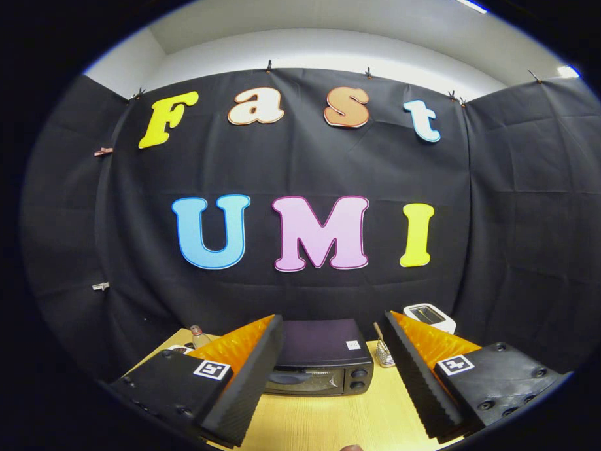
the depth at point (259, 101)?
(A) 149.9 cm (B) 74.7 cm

B

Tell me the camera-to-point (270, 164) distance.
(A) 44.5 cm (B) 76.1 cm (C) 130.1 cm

B

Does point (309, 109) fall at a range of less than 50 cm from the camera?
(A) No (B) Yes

A

